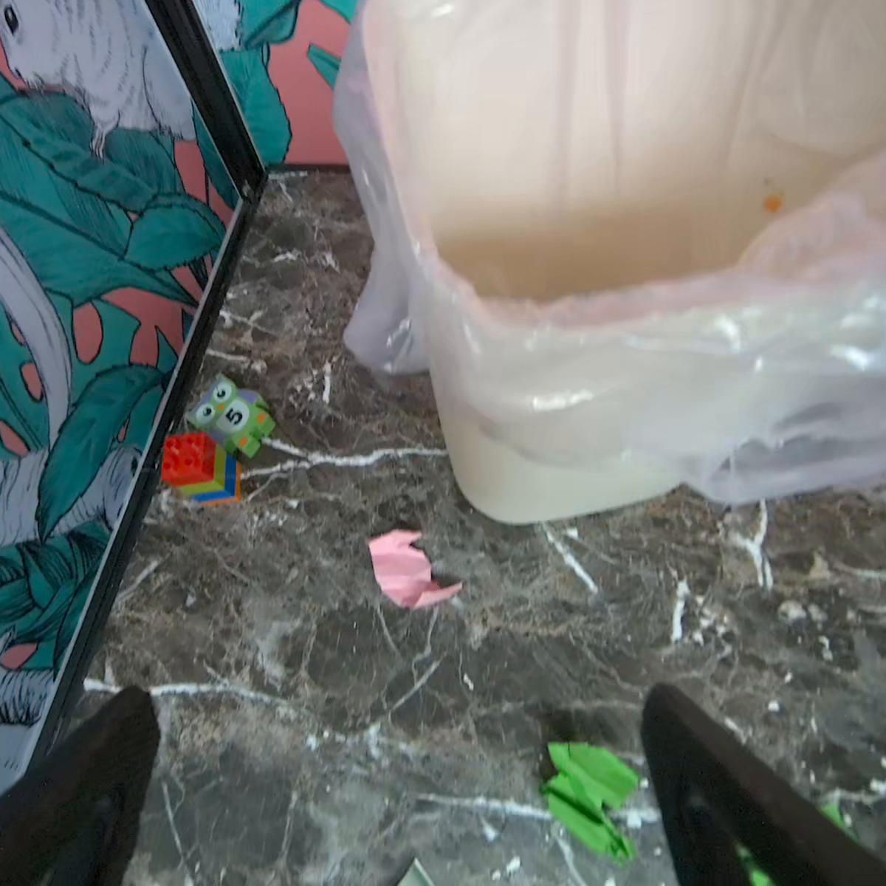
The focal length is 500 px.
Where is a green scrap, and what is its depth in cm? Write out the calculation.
Location: (592, 785)
Edge pixels: (546, 799), (623, 803)
Size in pixels = sqrt((623 - 546)^2 + (803 - 799)^2) = 77 px
True size ≈ 4.2 cm
Distance from the camera = focal length * true size / size in pixels = 500 * 4.2 / 77 = 27.3 cm
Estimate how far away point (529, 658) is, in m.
0.346
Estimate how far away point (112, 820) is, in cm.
8.3
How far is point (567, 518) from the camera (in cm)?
36.7
